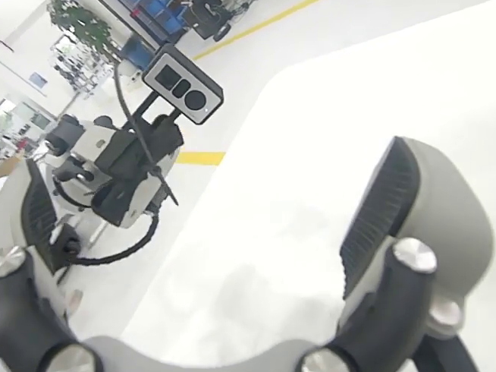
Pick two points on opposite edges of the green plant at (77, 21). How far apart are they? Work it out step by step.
Real size ~ 131.1 cm
Edge pixels: (49, 1), (118, 50)
Apparent size = sqrt((118 - 49)**2 + (50 - 1)**2) = 85 px
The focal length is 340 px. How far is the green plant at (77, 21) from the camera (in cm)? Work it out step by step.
Depth = focal length * real size / apparent size = 340 * 131.1 / 85 = 524.4 cm
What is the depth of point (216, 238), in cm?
48.8
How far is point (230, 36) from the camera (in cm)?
358.1
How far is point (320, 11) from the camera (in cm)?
244.2
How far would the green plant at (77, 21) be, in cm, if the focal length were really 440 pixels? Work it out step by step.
Depth = focal length * real size / apparent size = 440 * 131.1 / 85 = 678.6 cm
